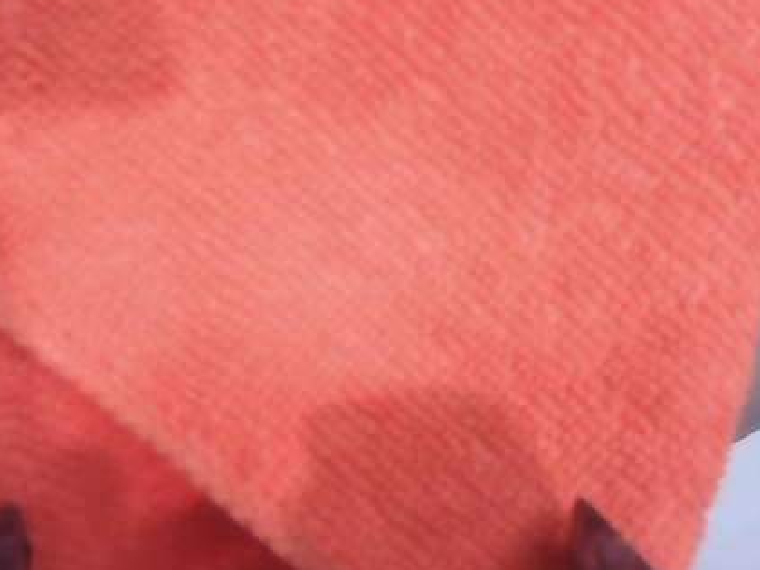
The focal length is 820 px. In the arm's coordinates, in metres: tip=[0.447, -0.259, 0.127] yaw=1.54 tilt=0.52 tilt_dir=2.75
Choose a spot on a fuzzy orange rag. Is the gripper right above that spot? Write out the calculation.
Fuzzy orange rag: pixel (294, 149)
Spot straight below the gripper: (290, 515)
Offset right in the picture ≈ 0.000 m
Offset up in the picture ≈ 0.045 m
Picture right, in the arm's axes = (cos(yaw), sin(yaw)) = (cos(1.54), sin(1.54)) = (0.031, 1.000)
Picture up, in the arm's axes = (-sin(yaw), cos(yaw)) = (-1.000, 0.031)
Move = offset right × picture right + offset up × picture up = 0.000 × (0.031, 1.000) + 0.045 × (-1.000, 0.031) = (-0.045, 0.001) m
New position = tip + move = (0.447, -0.259) + (-0.045, 0.001) = (0.402, -0.258) m
Distance to move = √((-0.045)² + 0.001²) = 0.045 m
Lined up (within 0.02 m)? 0.045 ≥ 0.02, so no
